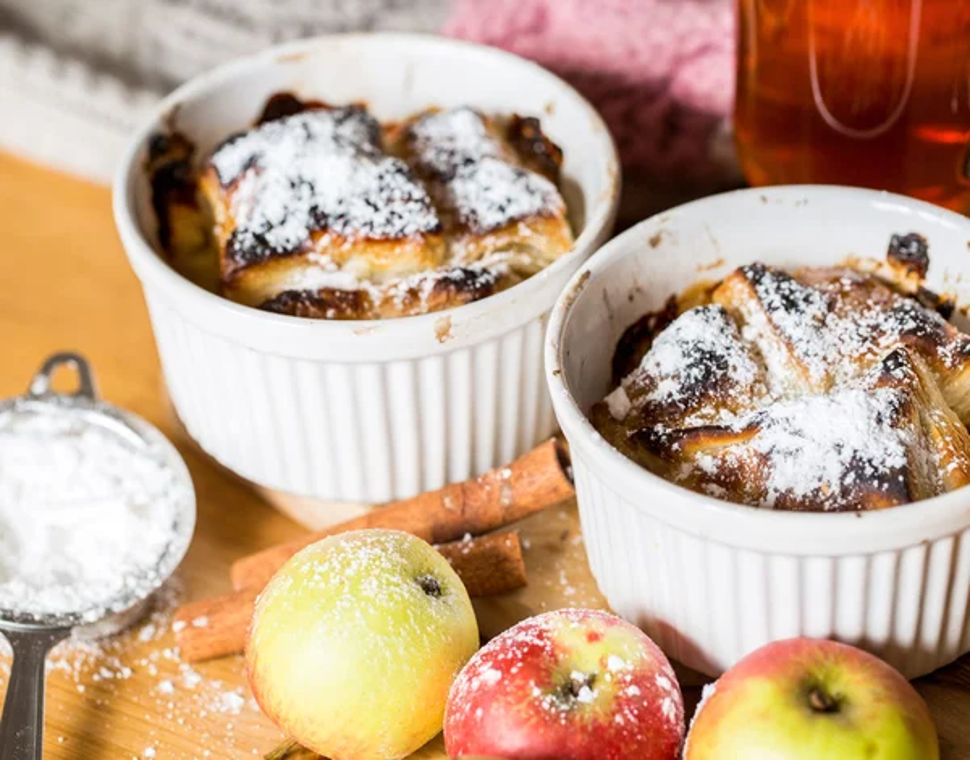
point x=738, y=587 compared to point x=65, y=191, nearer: Point x=738, y=587
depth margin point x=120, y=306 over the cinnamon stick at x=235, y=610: 10.2 cm
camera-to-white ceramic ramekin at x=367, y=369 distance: 44.1 cm
